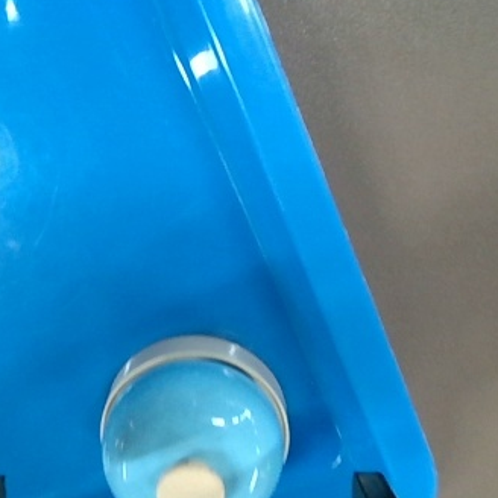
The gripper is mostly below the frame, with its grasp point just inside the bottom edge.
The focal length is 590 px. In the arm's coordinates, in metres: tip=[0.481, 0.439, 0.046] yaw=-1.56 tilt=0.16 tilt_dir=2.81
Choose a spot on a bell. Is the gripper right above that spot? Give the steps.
Bell: at (196, 434)
Going straight down, the gripper lands at: (181, 468)
Gap right in the picture ~ 0.004 m
Gap up in the picture ~ 0.007 m
Picture right, in the arm's axes = (cos(yaw), sin(yaw)) = (cos(-1.56), sin(-1.56)) = (0.011, -1.000)
Picture up, in the arm's axes = (-sin(yaw), cos(yaw)) = (1.000, 0.011)
Move = gap right * picture right + gap up * picture up = 0.004 * (0.011, -1.000) + 0.007 * (1.000, 0.011) = (0.007, -0.004) m
Goal = tip + move = (0.481, 0.439) + (0.007, -0.004) = (0.488, 0.435) m
Distance to move = sqrt(0.007**2 + (-0.004)**2) = 0.008 m
Lined up (within 0.02 m)? 0.008 < 0.02, so yes
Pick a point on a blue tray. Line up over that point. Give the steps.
Blue tray: at (289, 207)
Going straight down, the gripper lands at: (181, 468)
Gap right in the picture ~ 0.030 m
Gap up in the picture ~ 0.075 m
Picture right, in the arm's axes = (cos(yaw), sin(yaw)) = (cos(-1.56), sin(-1.56)) = (0.011, -1.000)
Picture up, in the arm's axes = (-sin(yaw), cos(yaw)) = (1.000, 0.011)
Move = gap right * picture right + gap up * picture up = 0.030 * (0.011, -1.000) + 0.075 * (1.000, 0.011) = (0.075, -0.029) m
Goal = tip + move = (0.481, 0.439) + (0.075, -0.029) = (0.556, 0.410) m
Distance to move = sqrt(0.075**2 + (-0.029)**2) = 0.080 m
Lined up to begin with (within 0.02 m)? 0.080 >= 0.02, so no
